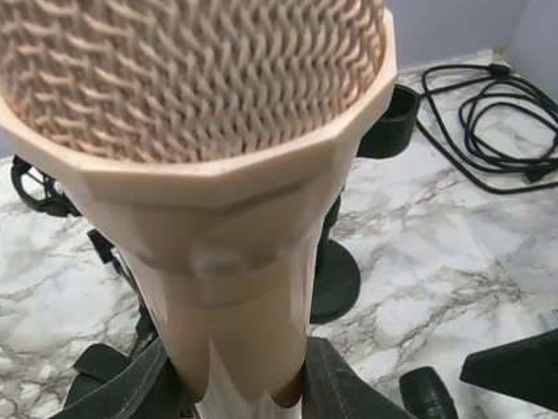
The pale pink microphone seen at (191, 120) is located 9.7 centimeters from the end effector's fingertips.
